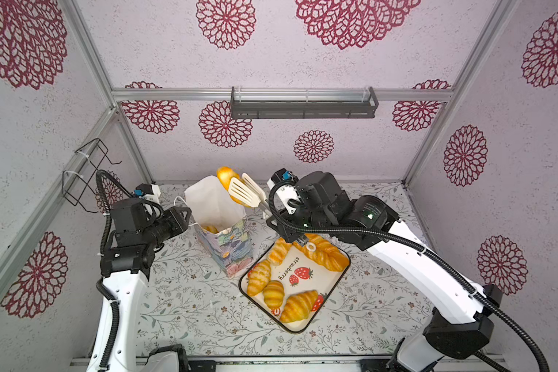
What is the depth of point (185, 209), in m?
0.728
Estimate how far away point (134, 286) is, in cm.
48.1
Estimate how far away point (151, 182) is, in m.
1.257
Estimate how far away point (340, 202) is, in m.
0.478
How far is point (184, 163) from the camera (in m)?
1.184
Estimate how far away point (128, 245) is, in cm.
55.1
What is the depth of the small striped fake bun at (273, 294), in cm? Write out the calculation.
Actual size ≈ 8.9 cm
Edges: (273, 279), (273, 308)
Size in the image = 308 - 279 = 29 px
Focal length ≈ 270 px
Depth = focal length * actual size / size in the image = 270 * 8.9 / 29 = 82.9 cm
